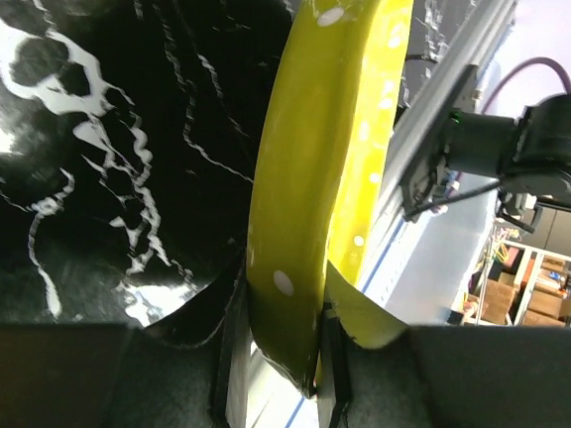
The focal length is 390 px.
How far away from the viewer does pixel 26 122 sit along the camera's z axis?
11.1 centimetres

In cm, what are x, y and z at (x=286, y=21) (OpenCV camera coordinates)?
(0.1, -9.4, 18.5)

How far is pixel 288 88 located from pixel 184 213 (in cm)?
9.0

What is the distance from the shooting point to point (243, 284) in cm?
10.6

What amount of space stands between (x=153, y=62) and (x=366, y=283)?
0.900 ft

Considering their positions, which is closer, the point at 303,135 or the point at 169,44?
the point at 303,135

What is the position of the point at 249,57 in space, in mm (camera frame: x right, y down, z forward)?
(-16, -70, 173)

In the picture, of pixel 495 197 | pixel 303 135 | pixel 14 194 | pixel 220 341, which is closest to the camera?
pixel 220 341

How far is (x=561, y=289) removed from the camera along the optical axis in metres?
3.61

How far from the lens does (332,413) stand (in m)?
0.08

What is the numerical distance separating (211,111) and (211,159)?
0.02 m

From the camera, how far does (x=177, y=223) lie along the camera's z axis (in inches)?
6.49

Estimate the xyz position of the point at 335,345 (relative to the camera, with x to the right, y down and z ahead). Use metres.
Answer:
(0.010, 0.026, 0.076)

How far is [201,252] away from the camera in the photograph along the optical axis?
0.18 m

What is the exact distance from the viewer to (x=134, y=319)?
0.16 meters

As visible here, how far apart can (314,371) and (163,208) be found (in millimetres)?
88

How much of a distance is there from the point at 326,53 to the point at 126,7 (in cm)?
7.7

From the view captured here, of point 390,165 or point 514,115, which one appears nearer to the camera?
point 390,165

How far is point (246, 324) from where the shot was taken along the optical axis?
10.6 cm

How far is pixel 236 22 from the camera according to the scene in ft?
0.53

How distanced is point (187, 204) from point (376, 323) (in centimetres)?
11.0

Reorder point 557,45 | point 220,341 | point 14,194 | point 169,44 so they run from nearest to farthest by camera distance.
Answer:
1. point 220,341
2. point 14,194
3. point 169,44
4. point 557,45

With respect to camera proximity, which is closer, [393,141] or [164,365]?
[164,365]
